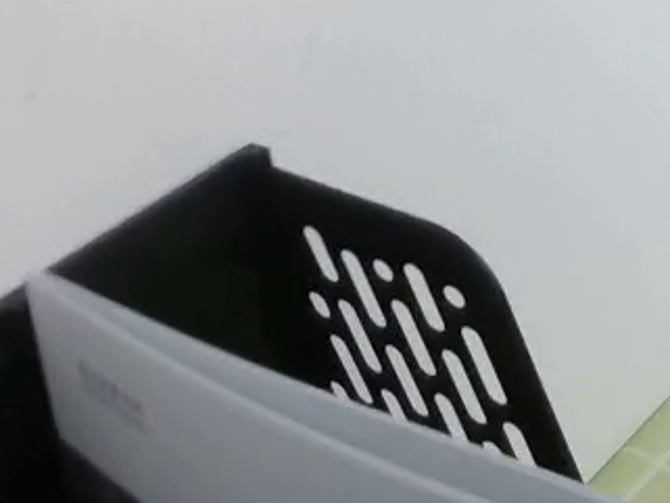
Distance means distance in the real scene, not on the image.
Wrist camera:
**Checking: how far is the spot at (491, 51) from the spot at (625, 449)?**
28.5cm

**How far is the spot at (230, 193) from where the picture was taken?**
The depth is 43.6cm.

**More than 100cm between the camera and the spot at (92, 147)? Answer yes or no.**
no

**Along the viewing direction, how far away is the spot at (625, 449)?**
Roughly 70.0cm from the viewpoint.

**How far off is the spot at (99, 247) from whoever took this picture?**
40.1cm.

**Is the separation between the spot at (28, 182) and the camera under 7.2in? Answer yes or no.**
no

